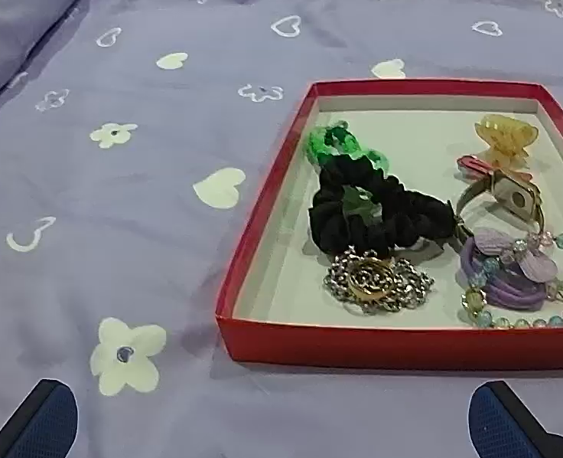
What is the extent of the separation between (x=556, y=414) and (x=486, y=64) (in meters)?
0.399

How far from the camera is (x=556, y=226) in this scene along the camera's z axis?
0.823ft

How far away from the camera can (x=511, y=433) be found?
84 mm

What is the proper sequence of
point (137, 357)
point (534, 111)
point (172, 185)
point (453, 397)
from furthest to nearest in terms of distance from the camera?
point (534, 111)
point (172, 185)
point (137, 357)
point (453, 397)

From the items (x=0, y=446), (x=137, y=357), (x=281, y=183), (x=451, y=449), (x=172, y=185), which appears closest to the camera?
(x=0, y=446)

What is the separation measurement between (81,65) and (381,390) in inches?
21.41

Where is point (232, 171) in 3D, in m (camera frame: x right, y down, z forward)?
(-0.035, -0.041, 0.337)

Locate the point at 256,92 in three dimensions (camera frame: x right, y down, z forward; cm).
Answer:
(-2.3, -13.0, 43.6)

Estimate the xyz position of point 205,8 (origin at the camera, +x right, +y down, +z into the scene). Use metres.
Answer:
(-0.100, -0.295, 0.577)

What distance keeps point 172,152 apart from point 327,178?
156 mm

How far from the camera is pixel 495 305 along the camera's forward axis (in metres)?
0.211

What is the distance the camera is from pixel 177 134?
39.0 cm

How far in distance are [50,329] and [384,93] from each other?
0.329m

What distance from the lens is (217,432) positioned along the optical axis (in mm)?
176

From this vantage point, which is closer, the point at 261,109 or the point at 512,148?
the point at 512,148

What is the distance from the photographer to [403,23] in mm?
511

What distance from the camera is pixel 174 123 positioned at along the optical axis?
40.6 centimetres

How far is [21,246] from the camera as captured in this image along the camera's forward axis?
0.283m

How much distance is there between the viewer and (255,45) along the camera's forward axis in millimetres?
517

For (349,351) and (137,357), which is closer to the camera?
(349,351)

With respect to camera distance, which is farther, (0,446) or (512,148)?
(512,148)

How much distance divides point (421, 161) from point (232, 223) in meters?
0.146

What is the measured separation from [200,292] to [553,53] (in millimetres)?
460
